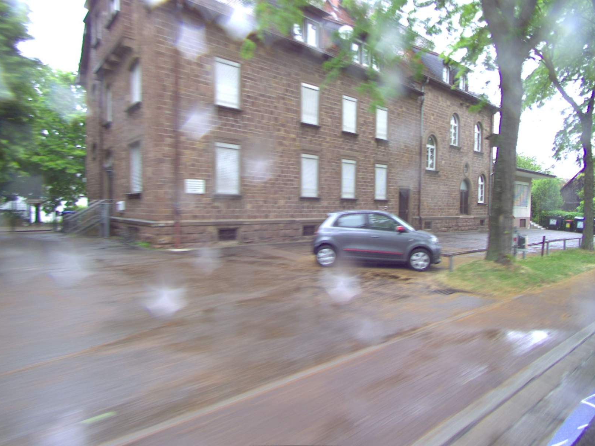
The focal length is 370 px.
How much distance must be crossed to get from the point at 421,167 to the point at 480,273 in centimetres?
1576

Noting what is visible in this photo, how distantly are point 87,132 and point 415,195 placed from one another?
1955 centimetres

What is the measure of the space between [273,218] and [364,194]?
20.2ft

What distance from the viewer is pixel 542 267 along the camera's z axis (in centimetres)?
996

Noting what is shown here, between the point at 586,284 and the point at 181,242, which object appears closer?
the point at 586,284

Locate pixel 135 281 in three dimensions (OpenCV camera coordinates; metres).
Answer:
(-3.22, 1.13, 7.36)

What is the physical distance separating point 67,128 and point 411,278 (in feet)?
107

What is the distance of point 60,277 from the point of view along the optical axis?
745 cm

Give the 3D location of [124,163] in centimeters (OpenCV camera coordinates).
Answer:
(-716, -238, 1526)

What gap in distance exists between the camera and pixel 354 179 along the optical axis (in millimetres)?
19087

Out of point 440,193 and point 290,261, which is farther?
point 440,193

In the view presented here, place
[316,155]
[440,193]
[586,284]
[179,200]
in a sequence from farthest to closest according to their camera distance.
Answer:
[440,193], [316,155], [179,200], [586,284]

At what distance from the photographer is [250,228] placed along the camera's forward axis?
14999mm

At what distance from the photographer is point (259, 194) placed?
1532 centimetres

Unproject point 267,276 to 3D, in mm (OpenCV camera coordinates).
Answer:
(-654, 1152, 8219)

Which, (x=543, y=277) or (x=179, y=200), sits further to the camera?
(x=179, y=200)

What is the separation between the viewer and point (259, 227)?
15220mm

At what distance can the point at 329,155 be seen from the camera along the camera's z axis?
17.9 m

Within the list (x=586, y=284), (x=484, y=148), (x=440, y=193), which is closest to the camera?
(x=586, y=284)

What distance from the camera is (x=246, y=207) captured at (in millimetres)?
14908

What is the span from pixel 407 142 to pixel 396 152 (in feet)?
4.40

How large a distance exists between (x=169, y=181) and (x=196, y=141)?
5.79 feet

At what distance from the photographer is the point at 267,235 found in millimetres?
15562
